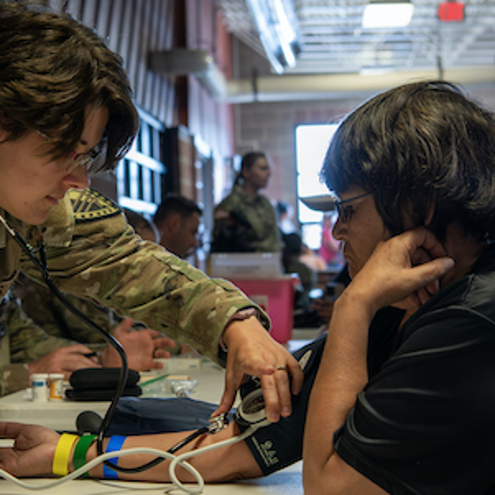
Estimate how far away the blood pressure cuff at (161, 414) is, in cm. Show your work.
Edge pixels: (111, 416), (210, 416)
True size ≈ 17.8 cm
Size in pixels = 210 − 111 = 99 px
Focal length ≈ 870 px
Depth = focal length × true size / size in pixels = 870 × 17.8 / 99 = 156.4 cm
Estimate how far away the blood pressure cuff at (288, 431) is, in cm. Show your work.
Edge pixels: (324, 336), (265, 475)
True size ≈ 22.2 cm
Size in pixels = √((324 − 265)² + (475 − 336)²) = 151 px
Depth = focal length × true size / size in pixels = 870 × 22.2 / 151 = 127.9 cm
